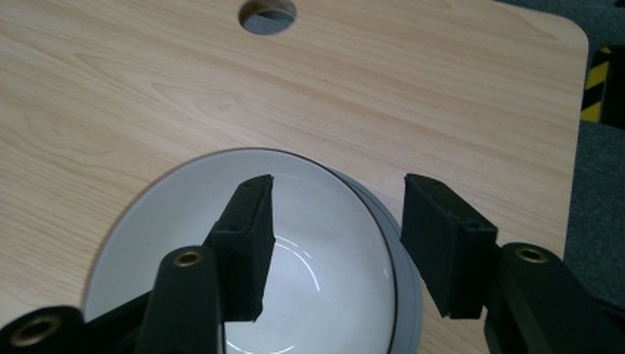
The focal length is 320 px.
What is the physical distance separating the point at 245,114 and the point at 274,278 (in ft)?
0.39

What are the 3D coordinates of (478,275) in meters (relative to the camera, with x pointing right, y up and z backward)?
(0.038, -0.022, -0.072)

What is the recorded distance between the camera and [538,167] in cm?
21.1

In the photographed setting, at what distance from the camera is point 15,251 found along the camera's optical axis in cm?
19.4

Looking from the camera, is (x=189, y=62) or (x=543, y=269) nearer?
(x=543, y=269)

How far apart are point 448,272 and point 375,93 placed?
0.598 ft

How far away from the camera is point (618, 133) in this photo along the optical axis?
95.3 centimetres

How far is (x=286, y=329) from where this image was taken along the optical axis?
0.17 metres

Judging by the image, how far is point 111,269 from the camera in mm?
123

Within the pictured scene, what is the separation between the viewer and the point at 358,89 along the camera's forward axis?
0.777 ft

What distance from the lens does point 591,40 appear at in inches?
42.20

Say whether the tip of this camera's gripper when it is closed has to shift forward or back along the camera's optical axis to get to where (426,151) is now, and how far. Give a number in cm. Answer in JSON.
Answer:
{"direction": "forward", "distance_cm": 10.4}

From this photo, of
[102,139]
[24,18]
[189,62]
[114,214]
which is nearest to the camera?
[114,214]

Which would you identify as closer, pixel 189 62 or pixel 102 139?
pixel 102 139

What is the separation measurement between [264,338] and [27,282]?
146 millimetres

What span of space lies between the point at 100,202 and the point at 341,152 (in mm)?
160

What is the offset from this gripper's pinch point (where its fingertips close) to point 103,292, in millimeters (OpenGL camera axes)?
(-86, -37, -6)

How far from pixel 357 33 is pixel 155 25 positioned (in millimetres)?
168

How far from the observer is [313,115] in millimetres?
229

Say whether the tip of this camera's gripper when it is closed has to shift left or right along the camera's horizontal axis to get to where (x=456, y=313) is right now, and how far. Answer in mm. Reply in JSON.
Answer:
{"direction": "right", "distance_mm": 25}

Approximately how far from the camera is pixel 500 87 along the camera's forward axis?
0.23m

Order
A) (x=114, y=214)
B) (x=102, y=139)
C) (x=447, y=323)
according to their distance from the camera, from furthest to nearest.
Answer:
(x=102, y=139) > (x=114, y=214) > (x=447, y=323)

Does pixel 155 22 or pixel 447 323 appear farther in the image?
pixel 155 22

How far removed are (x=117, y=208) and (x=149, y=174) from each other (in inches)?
1.13

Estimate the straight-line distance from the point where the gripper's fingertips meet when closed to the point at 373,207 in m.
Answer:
0.09

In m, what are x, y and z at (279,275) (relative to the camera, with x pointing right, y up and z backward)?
(-0.018, -0.053, -0.174)

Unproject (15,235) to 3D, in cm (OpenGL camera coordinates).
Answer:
(-18.5, -3.6, -19.8)
